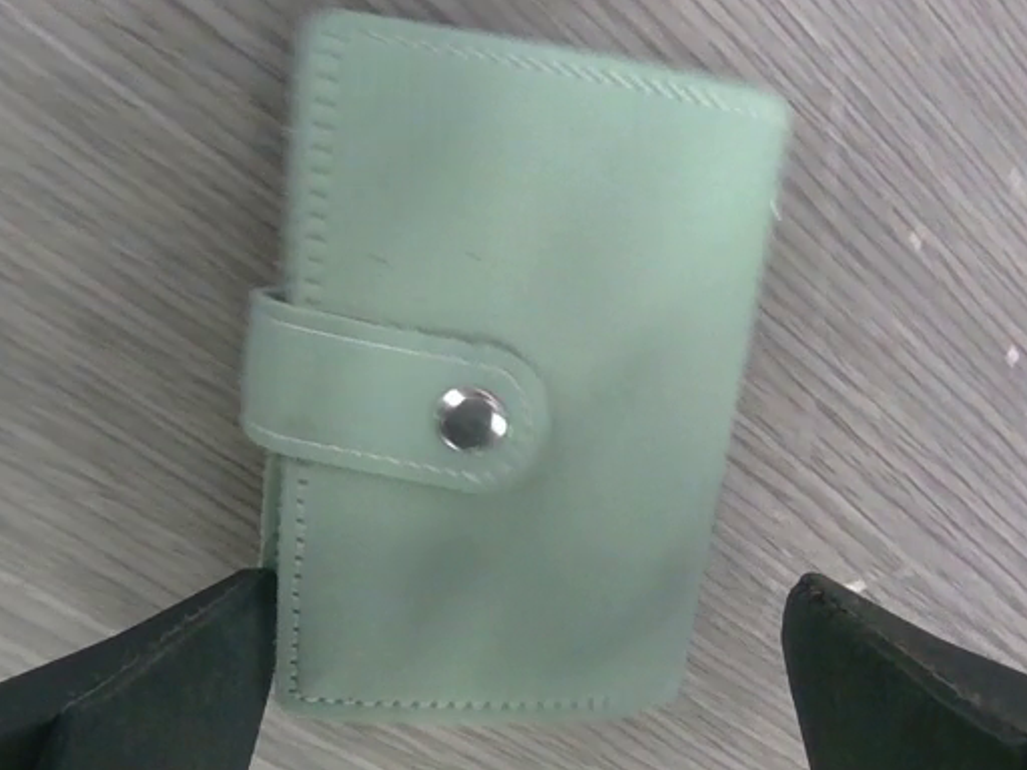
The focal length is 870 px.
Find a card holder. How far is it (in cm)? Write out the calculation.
Location: (498, 347)
Opposite edges: (428, 718), (551, 47)
Size in the image = √((551 − 428)² + (718 − 47)²) = 682 px
Real size ≈ 10.3 cm
Distance = focal length × real size / size in the image = 870 × 10.3 / 682 = 13.1 cm
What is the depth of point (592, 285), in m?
0.127
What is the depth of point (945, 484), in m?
0.181
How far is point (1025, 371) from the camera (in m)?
0.177
